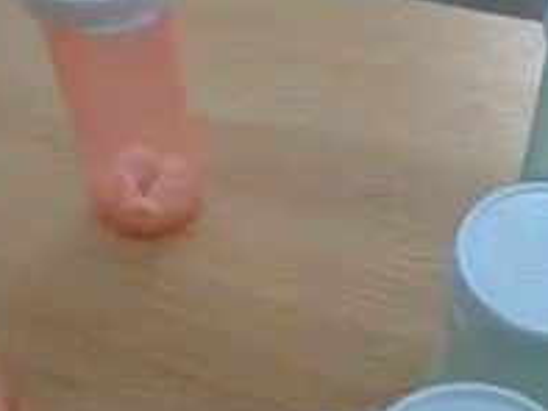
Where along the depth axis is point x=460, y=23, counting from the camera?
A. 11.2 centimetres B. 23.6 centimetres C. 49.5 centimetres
B
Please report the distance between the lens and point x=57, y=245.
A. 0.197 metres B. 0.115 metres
A
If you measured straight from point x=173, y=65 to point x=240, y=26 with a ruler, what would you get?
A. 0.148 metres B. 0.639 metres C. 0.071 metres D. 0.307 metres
C
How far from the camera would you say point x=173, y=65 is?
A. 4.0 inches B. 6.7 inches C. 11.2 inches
B
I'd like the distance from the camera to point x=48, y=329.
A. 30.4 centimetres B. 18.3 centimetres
B
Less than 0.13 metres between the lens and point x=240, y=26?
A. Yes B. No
B
